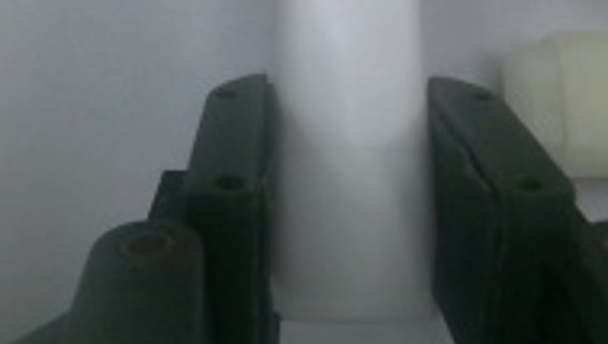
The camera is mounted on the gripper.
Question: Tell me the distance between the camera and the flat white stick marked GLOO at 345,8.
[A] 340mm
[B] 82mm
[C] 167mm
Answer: B

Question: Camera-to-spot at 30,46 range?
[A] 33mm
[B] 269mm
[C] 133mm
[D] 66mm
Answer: C

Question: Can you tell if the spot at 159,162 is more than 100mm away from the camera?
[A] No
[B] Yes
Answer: B

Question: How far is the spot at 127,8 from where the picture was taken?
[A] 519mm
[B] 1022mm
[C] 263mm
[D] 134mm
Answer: D

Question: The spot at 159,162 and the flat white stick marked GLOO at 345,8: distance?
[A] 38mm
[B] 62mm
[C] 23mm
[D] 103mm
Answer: B

